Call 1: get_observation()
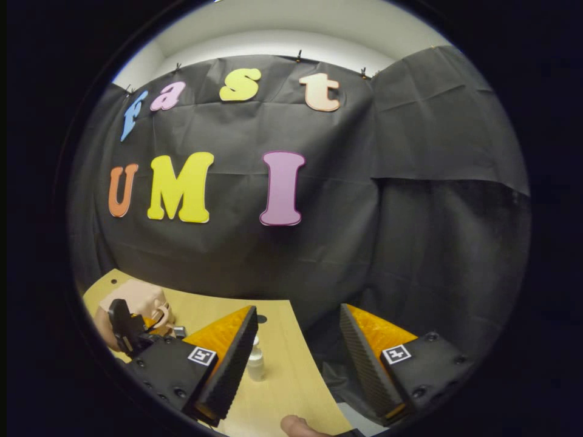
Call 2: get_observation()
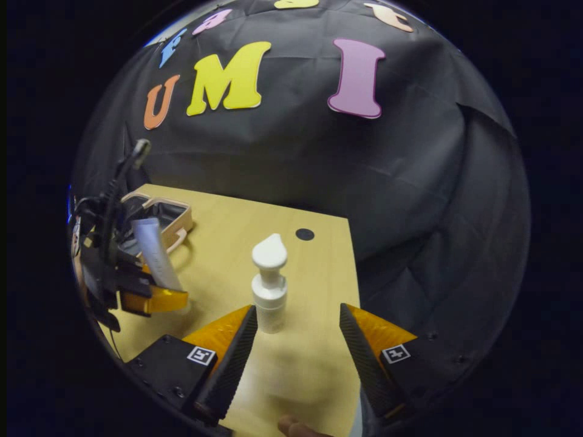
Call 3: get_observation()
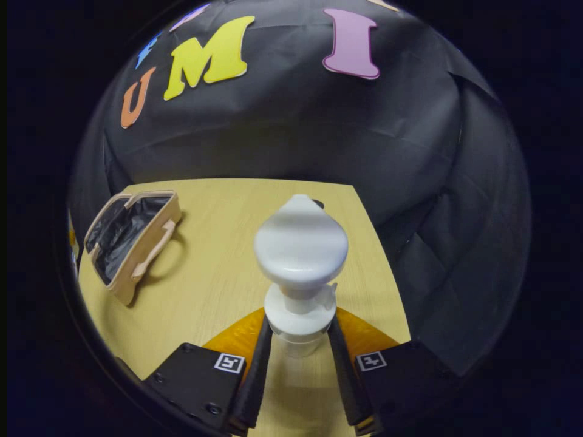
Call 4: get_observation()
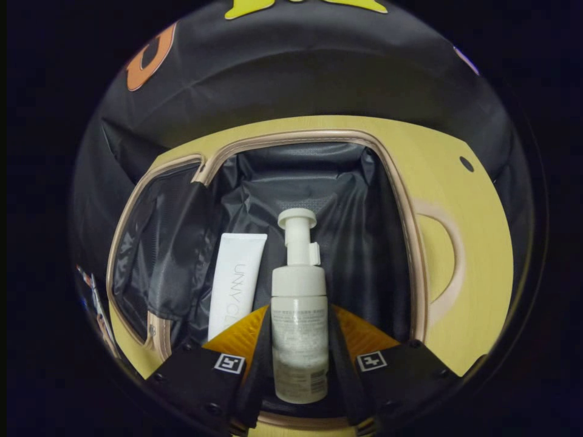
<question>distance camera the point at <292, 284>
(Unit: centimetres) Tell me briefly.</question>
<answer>Roughly 11.1 centimeters.</answer>
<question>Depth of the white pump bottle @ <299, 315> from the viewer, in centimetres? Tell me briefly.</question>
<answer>Approximately 10.0 centimeters.</answer>
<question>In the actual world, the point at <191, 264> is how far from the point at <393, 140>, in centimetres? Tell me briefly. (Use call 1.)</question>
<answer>Roughly 111.9 centimeters.</answer>
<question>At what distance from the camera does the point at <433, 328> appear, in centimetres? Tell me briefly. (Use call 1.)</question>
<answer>About 47.5 centimeters from the camera.</answer>
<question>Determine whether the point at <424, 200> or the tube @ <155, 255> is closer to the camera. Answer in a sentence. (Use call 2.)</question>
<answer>That's the tube @ <155, 255>.</answer>
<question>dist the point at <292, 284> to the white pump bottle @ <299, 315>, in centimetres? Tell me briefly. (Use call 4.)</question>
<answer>About 2.3 centimeters.</answer>
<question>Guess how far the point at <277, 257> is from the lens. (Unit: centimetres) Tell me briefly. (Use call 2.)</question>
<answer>Maybe 20.1 centimeters.</answer>
